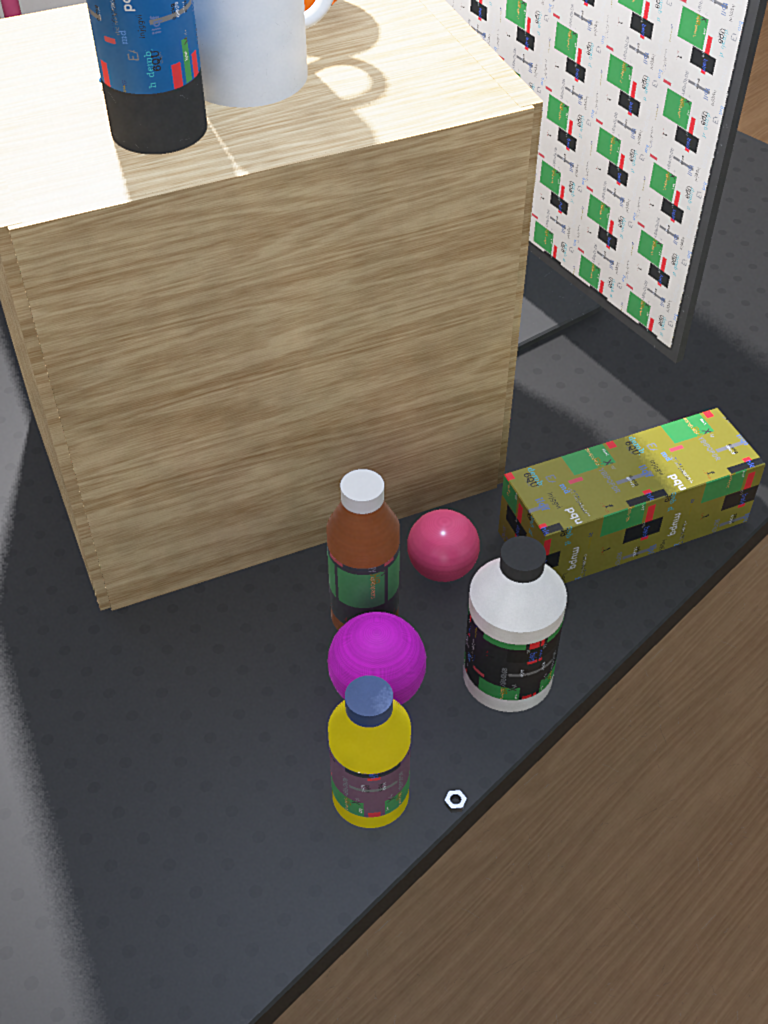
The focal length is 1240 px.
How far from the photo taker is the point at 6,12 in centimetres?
197.9

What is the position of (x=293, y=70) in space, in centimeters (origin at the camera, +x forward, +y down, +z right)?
(78.5, -28.0, -5.7)

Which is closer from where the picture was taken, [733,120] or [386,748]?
[386,748]

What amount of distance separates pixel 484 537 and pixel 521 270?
232 mm

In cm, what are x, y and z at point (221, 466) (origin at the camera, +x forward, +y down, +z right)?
(90.0, -3.3, -11.8)

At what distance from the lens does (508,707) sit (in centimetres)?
89.7

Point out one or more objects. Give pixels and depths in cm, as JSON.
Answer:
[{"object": "ball", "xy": [443, 545], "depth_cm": 94.2}, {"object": "bottle", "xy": [514, 627], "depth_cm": 82.8}]

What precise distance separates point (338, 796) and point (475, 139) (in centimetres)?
43.8

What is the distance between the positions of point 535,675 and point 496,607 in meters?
0.07

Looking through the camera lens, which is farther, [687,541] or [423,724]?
[687,541]

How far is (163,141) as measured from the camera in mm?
744

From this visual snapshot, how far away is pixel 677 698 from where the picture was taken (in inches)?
72.18

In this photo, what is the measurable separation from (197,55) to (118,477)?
0.29 m

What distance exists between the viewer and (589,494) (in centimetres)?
95.0

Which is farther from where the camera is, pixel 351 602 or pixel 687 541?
pixel 687 541

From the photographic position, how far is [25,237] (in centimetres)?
70.7

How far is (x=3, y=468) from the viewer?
1.06 metres

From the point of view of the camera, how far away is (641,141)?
3.115ft
